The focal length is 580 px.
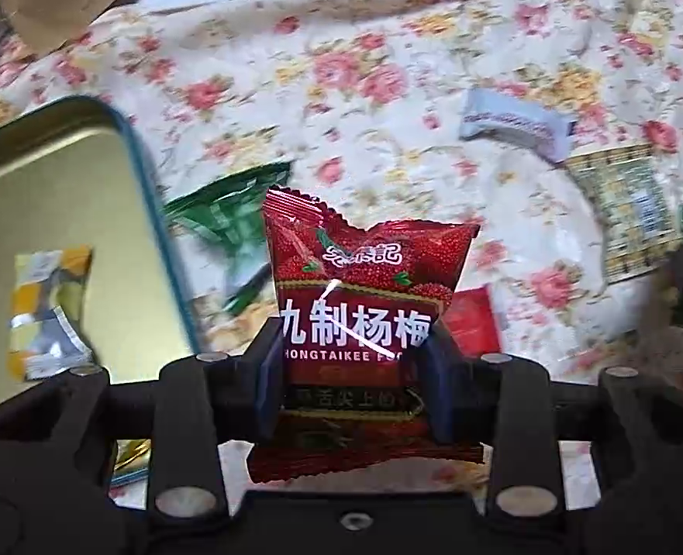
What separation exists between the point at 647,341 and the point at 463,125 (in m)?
0.159

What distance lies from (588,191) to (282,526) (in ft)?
0.926

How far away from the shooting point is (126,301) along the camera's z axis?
0.985ft

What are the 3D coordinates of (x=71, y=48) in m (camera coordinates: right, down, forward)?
(-0.178, -0.143, 0.327)

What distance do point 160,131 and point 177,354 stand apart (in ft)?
0.447

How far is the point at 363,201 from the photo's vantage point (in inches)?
12.24

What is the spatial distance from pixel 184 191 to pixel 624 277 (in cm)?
24.8

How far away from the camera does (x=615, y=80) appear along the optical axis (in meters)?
0.318

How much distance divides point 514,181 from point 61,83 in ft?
0.955

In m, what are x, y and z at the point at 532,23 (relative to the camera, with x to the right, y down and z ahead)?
(0.126, -0.164, 0.338)

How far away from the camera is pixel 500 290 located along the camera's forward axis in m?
0.292

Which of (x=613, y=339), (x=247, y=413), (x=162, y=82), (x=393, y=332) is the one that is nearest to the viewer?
(x=247, y=413)

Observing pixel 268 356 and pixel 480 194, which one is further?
pixel 480 194

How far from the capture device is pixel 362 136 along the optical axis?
0.322 meters

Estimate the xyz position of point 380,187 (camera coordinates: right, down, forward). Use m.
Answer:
(0.021, -0.049, 0.313)

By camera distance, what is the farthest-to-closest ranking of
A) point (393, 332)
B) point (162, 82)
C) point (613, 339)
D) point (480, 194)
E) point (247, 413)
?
1. point (162, 82)
2. point (480, 194)
3. point (613, 339)
4. point (393, 332)
5. point (247, 413)

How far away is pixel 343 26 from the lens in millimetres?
345

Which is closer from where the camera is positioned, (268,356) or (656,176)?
(268,356)

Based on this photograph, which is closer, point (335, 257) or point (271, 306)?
point (335, 257)

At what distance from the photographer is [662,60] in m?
0.325

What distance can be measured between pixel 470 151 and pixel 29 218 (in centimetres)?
26.6

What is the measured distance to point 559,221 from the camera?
0.982ft

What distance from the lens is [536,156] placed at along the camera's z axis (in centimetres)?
31.2
